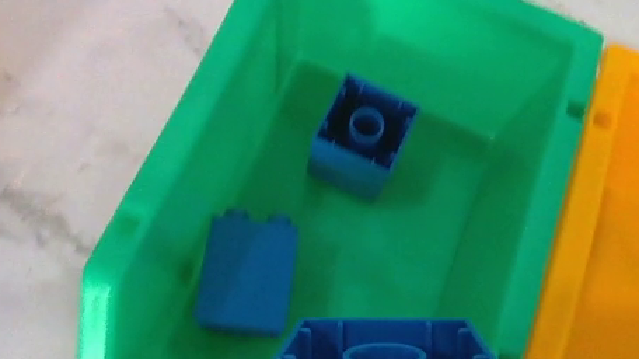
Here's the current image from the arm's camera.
Let's figure out how wide the small blue plastic brick at pixel <365, 128> is. I need it in mm.
31 millimetres
